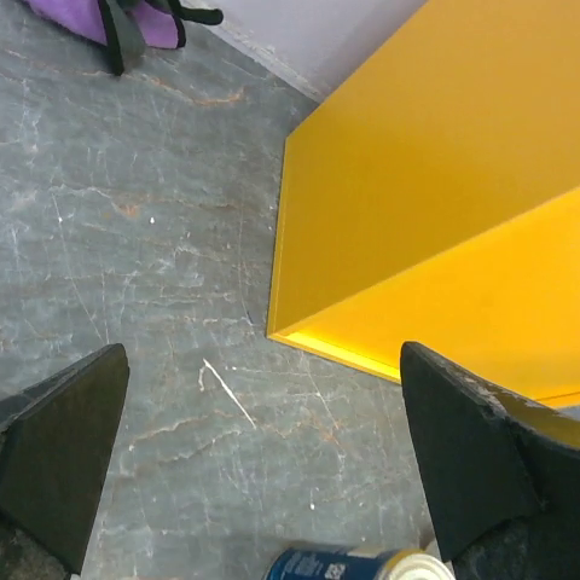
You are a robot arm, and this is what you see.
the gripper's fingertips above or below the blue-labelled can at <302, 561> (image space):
above
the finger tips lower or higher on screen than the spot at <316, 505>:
higher
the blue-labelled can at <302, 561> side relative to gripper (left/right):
right
